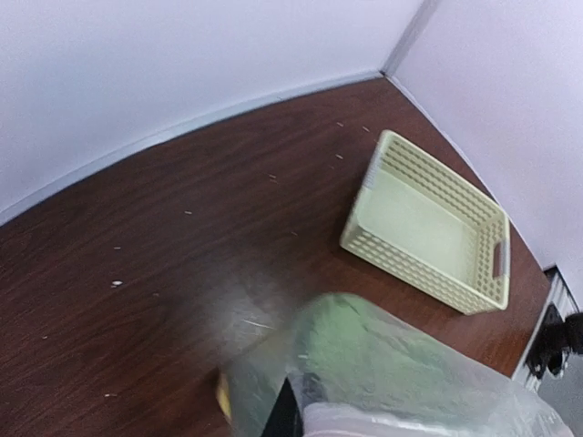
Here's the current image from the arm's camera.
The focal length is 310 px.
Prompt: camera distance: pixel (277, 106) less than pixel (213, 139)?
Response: No.

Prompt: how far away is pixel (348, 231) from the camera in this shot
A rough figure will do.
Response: 393 millimeters.

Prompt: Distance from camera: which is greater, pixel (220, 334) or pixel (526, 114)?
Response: Pixel (526, 114).

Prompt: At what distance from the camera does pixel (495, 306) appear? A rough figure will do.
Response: 393 millimeters.

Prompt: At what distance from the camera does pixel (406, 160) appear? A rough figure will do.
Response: 509 millimeters.

